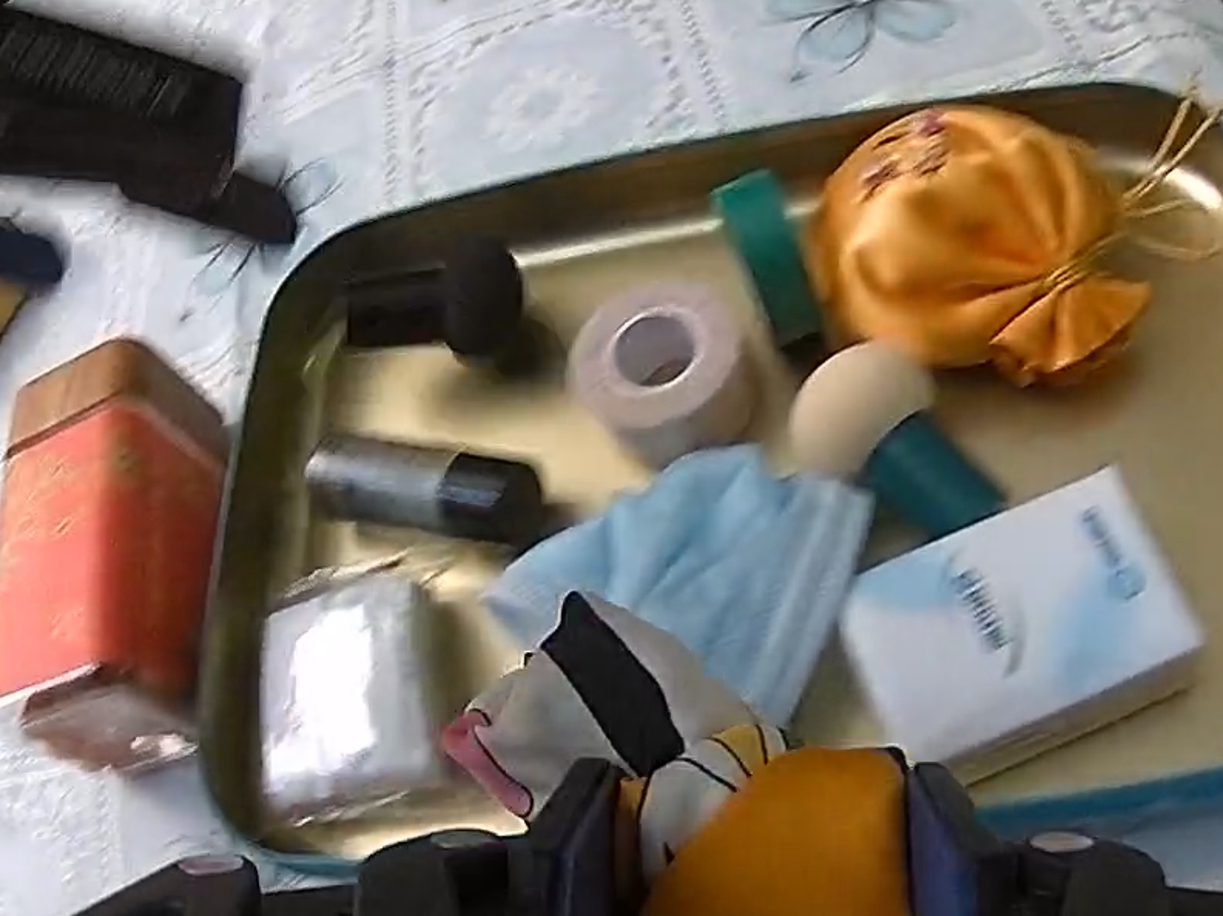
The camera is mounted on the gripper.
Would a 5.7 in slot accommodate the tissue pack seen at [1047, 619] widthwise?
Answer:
yes
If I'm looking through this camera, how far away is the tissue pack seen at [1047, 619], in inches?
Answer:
Roughly 10.1 in.
